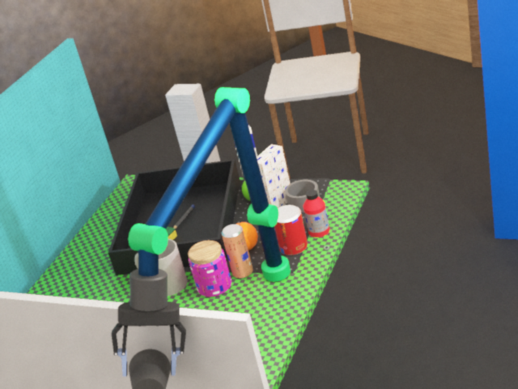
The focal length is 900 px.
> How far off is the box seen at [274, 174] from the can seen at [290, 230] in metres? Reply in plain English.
About 0.24 m.
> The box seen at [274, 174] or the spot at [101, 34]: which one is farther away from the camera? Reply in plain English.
The more distant is the spot at [101, 34].
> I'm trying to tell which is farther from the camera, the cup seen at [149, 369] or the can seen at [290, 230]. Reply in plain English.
The can is further away.
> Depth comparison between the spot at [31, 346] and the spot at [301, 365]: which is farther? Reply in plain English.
I think the spot at [301, 365].
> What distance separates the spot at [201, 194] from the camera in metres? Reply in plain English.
2.63 m from the camera.
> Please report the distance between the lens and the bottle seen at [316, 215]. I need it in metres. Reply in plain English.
It's 2.29 m away.
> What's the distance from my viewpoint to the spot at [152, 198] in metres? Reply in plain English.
Close to 2.66 m.
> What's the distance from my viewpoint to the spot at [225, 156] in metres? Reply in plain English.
Estimated at 4.78 m.
